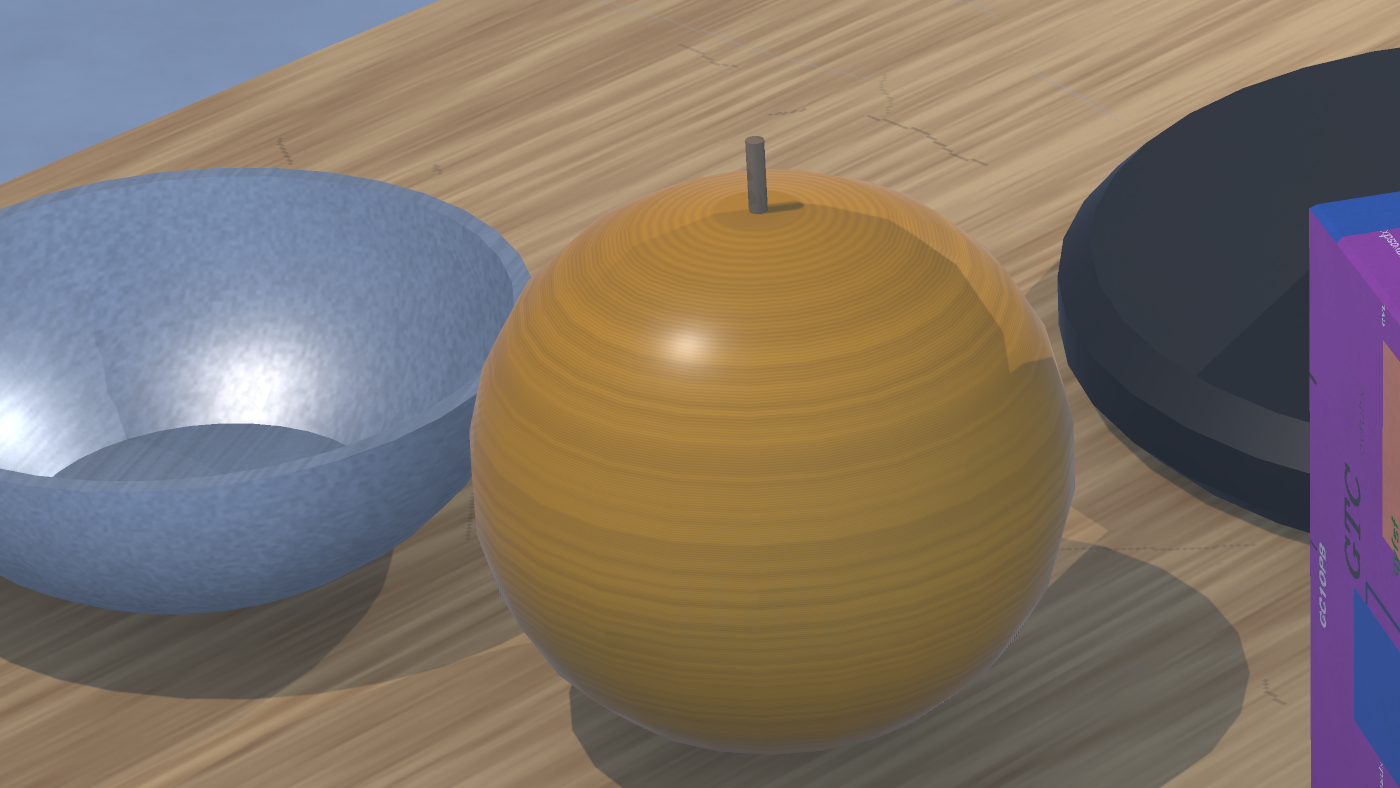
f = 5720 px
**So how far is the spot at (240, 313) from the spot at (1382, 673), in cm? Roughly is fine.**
22 centimeters or so.

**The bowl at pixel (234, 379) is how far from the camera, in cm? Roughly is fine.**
About 86 centimeters.

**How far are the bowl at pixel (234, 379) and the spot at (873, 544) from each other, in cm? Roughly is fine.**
It's about 16 centimeters.

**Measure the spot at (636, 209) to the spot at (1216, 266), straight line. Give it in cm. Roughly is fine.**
About 13 centimeters.

